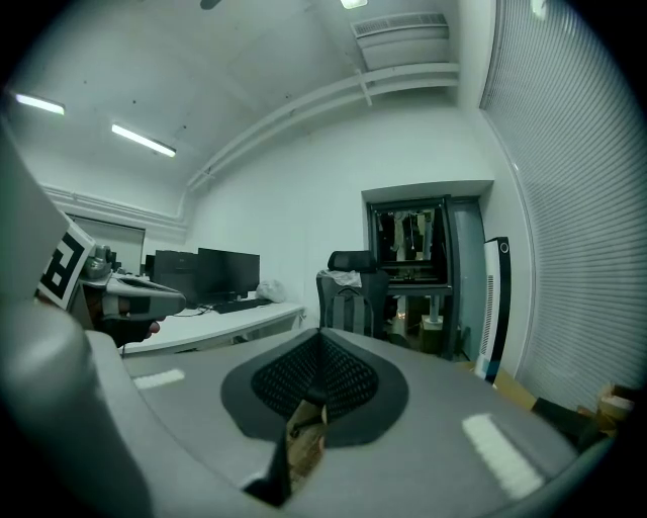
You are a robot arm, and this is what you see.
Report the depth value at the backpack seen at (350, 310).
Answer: 87.8cm
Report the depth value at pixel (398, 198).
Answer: 130.9cm
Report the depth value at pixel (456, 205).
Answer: 114.4cm
